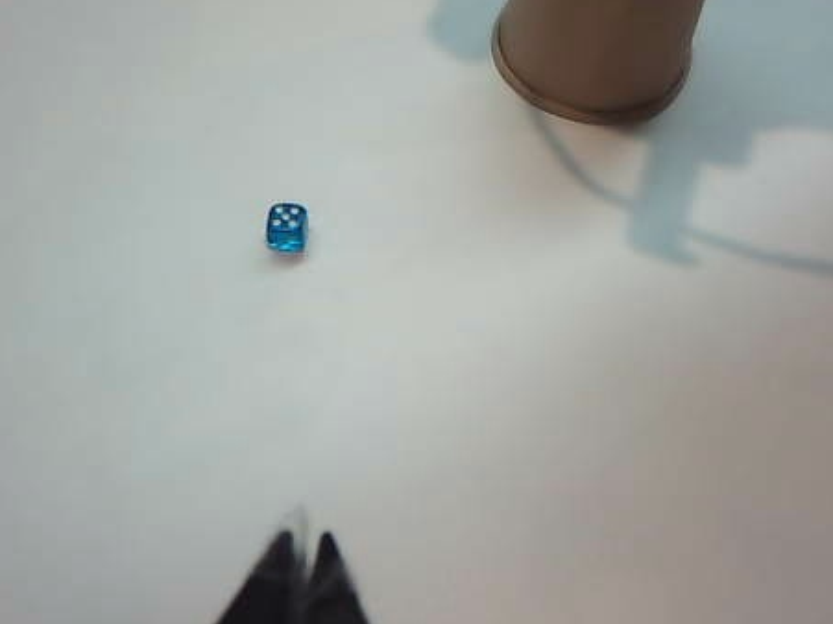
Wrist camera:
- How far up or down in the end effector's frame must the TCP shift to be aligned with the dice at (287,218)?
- Down 43 millimetres.
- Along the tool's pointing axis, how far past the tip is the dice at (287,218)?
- ~165 millimetres.
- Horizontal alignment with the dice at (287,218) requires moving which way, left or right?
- Left.
